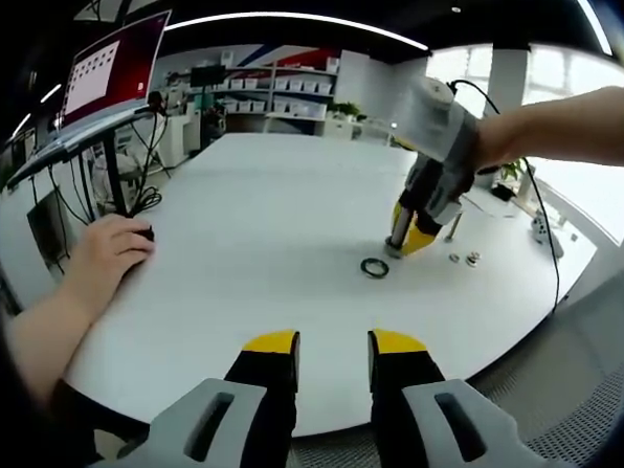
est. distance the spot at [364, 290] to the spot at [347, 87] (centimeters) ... 513.7
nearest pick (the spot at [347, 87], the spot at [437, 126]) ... spot at [437, 126]
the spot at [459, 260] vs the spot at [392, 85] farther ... spot at [392, 85]
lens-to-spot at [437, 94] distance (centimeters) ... 13.5
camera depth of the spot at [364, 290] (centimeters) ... 22.7
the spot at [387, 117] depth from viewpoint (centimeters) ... 433.5
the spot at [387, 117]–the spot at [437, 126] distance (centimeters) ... 514.5
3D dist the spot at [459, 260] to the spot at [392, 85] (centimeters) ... 538.3
